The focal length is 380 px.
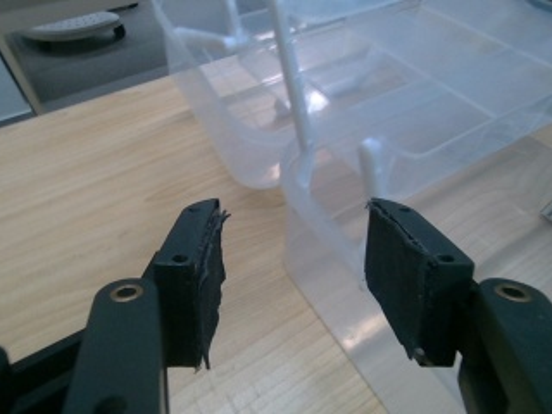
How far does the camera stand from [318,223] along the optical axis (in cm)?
19.9

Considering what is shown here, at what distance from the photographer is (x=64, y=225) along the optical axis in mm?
309

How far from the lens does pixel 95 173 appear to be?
0.35 metres

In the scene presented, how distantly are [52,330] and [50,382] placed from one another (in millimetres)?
231

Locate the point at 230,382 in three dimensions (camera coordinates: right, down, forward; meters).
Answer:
(-0.029, 0.112, 0.237)

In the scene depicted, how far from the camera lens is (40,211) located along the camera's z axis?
318 mm

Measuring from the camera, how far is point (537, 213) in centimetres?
33.6

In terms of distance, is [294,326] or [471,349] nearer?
[471,349]

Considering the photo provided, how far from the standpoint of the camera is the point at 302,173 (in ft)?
0.69

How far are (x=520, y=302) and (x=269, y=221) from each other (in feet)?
0.85

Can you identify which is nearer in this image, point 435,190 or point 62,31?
point 435,190

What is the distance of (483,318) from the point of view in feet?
0.22

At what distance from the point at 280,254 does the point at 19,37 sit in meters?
2.06

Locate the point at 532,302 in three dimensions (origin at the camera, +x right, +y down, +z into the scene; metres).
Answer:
(0.044, 0.016, 0.066)

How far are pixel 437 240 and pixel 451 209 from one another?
28.1 centimetres

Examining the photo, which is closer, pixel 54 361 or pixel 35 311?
pixel 54 361

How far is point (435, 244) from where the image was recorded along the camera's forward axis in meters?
0.08

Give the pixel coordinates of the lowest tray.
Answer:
[321,240]
